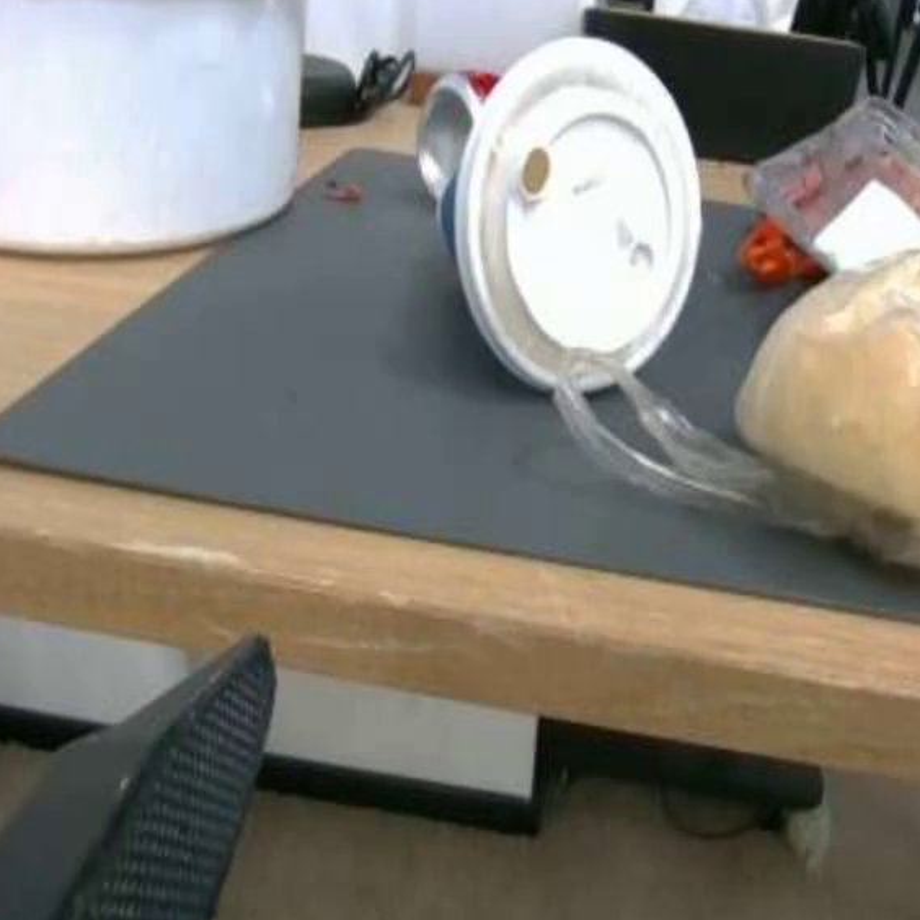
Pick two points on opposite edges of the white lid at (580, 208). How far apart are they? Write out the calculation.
Real size ≈ 8.8 cm
Edges: (456, 233), (697, 185)
Apparent size = √((697 - 456)² + (233 - 185)²) = 246 px
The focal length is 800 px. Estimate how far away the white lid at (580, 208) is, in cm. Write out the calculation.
Distance from the camera = focal length × real size / apparent size = 800 × 8.8 / 246 = 28.6 cm
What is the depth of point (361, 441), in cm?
25.5
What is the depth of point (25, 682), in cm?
113.3
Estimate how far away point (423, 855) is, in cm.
106.8
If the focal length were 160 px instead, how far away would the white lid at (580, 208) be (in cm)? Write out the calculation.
Distance from the camera = focal length × real size / apparent size = 160 × 8.8 / 246 = 5.7 cm
